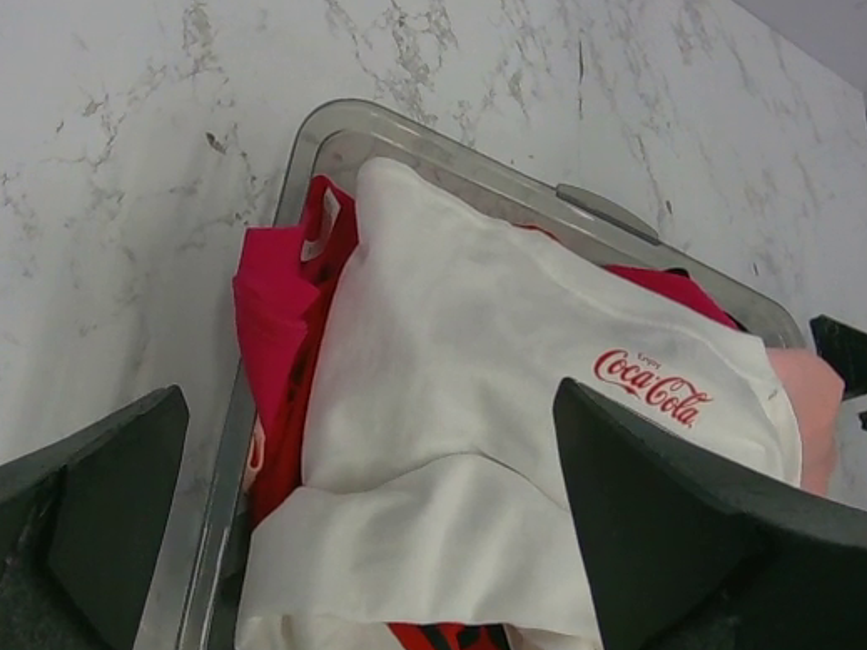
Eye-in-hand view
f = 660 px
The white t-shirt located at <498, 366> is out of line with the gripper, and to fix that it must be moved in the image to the left.
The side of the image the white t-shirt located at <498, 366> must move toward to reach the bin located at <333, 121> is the left.
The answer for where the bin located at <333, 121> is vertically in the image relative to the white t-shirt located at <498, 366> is up.
